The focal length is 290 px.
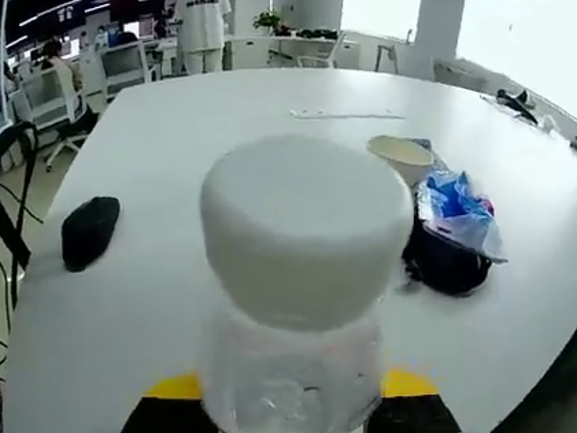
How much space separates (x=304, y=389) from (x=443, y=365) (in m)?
0.182

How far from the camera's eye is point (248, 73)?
93.8cm

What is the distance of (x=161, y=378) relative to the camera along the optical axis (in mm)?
169

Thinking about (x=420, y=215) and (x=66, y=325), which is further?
(x=420, y=215)

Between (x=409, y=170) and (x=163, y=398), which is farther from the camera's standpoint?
(x=409, y=170)

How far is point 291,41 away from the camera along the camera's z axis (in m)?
3.216

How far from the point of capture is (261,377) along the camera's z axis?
6.3 centimetres

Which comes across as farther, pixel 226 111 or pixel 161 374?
pixel 226 111

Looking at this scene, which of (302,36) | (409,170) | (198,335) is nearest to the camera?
(198,335)

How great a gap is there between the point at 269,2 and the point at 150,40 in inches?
130.10

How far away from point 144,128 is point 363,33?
3.890m

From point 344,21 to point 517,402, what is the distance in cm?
501.9

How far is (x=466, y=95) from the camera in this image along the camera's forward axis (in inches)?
45.71

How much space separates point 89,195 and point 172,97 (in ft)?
1.504

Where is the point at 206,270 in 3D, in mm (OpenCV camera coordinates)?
(-74, 48, 250)

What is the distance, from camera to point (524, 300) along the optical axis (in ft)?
0.751

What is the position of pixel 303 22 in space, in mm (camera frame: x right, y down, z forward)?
(276, -3825, 4758)

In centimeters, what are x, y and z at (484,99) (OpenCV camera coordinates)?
(105.5, -67.3, 122.4)

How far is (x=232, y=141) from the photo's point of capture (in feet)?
1.512

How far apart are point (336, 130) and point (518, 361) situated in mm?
464

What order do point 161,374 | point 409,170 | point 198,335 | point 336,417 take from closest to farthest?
1. point 336,417
2. point 161,374
3. point 198,335
4. point 409,170

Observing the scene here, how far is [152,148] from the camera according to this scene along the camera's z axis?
0.445m

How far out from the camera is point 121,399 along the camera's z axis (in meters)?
0.151
